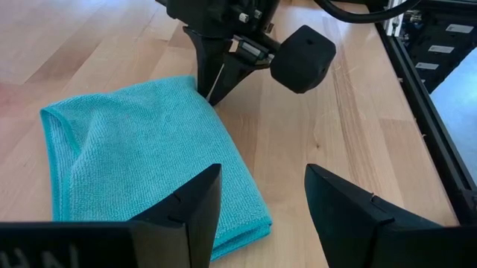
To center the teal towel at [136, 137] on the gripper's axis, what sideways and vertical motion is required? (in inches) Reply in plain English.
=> Shift 4.6 in to the left and 1.2 in down.
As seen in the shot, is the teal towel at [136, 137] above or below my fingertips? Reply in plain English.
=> In the shot, the teal towel at [136, 137] is above the fingertips.
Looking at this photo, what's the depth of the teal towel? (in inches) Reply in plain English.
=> Approximately 9.8 in.
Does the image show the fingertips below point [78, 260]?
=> No.
